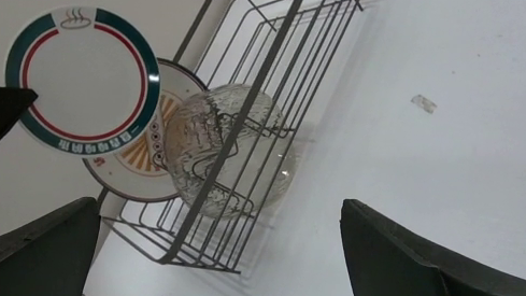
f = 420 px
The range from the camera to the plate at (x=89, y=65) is 503 mm.
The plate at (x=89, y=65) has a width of 173 mm.
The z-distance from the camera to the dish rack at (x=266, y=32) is 701 mm.
